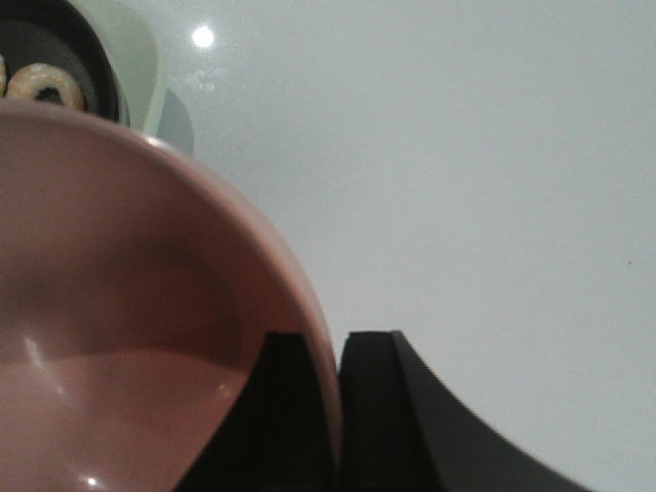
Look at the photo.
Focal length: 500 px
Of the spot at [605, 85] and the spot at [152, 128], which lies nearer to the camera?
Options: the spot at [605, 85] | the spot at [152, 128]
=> the spot at [152, 128]
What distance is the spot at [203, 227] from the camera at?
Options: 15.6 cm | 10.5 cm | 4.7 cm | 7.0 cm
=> 15.6 cm
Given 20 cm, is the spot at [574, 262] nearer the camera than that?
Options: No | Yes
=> No
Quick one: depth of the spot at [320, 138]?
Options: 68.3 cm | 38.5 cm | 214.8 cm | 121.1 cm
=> 38.5 cm
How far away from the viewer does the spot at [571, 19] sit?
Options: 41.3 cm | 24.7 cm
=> 41.3 cm
